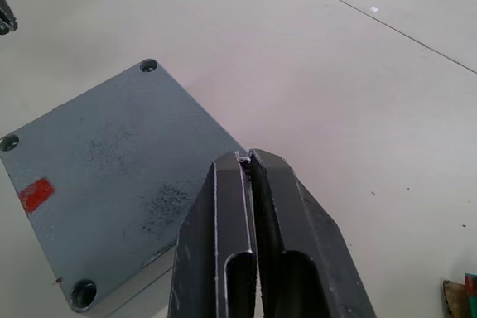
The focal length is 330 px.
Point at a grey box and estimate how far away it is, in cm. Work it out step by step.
Position in the image: (107, 171)
Endpoints: (41, 245), (235, 141)
Size in the image = √((235 − 41)² + (245 − 141)²) = 220 px
Actual size ≈ 7.0 cm
Depth = focal length × actual size / size in the image = 330 × 7.0 / 220 = 10.5 cm
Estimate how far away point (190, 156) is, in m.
0.114
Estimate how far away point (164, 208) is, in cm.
10.3
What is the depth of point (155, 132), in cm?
12.0
